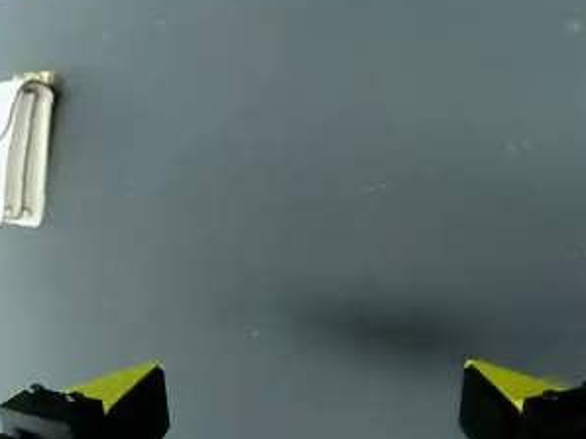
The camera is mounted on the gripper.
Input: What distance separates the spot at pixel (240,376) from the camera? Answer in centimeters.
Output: 23.7
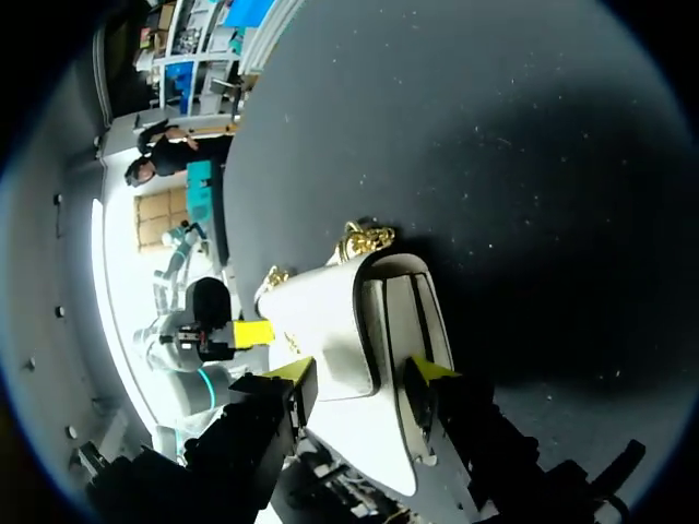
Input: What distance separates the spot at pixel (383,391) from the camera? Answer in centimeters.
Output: 9.5
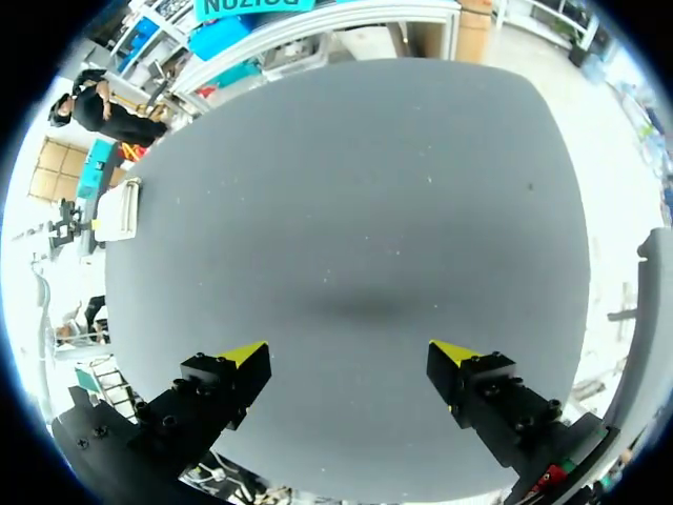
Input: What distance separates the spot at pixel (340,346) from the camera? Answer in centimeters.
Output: 21.9
